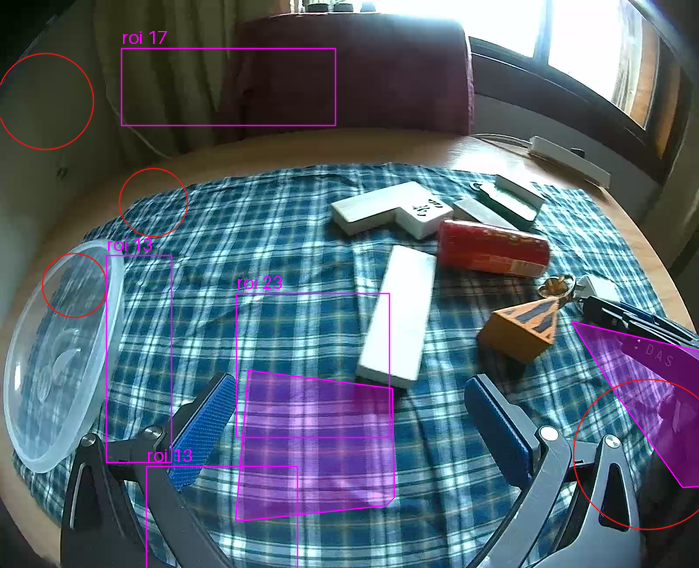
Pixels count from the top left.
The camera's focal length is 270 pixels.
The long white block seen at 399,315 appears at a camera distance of 14.4 cm.
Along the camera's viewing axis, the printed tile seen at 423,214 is 19.4 cm out.
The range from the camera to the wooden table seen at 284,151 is 32.2 cm.
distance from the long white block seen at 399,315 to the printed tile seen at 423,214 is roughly 9.4 cm
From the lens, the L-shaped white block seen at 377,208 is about 20.4 cm away.
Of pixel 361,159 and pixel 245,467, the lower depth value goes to pixel 245,467.
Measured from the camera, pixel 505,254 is 16.3 cm away.
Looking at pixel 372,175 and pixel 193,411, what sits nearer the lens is pixel 193,411.
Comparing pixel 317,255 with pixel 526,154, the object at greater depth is pixel 526,154.
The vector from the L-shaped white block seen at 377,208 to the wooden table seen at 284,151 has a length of 20.7 cm.
